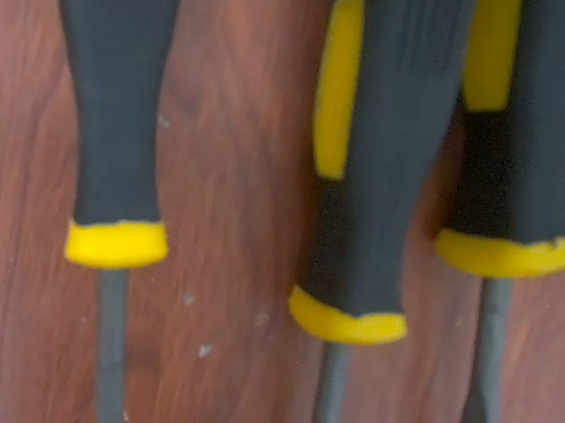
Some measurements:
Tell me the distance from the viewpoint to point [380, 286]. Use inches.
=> about 3.2 inches
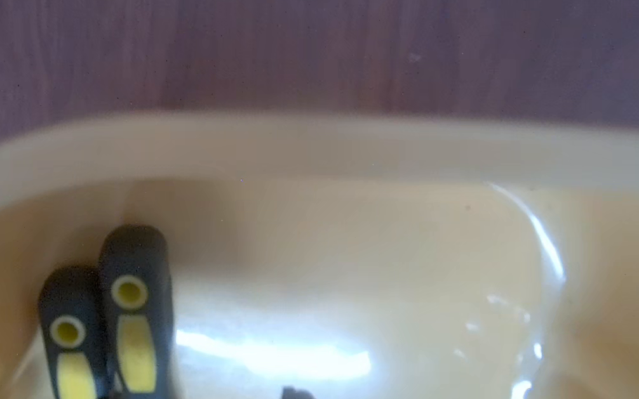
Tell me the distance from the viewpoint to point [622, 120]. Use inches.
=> about 5.0 inches
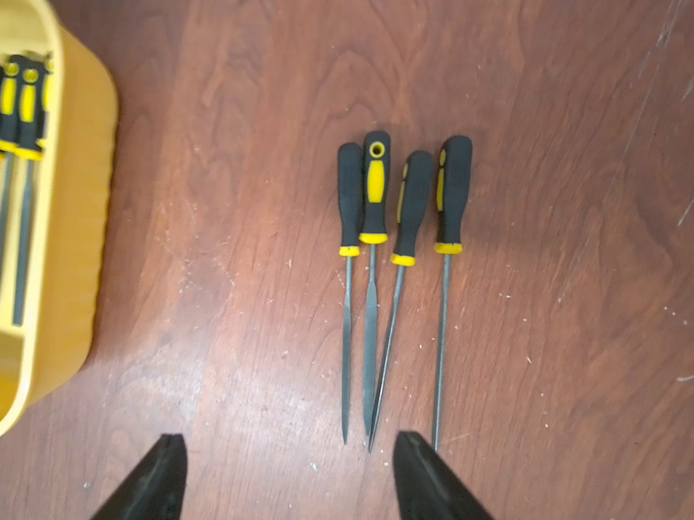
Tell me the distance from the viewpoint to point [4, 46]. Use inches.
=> about 8.2 inches
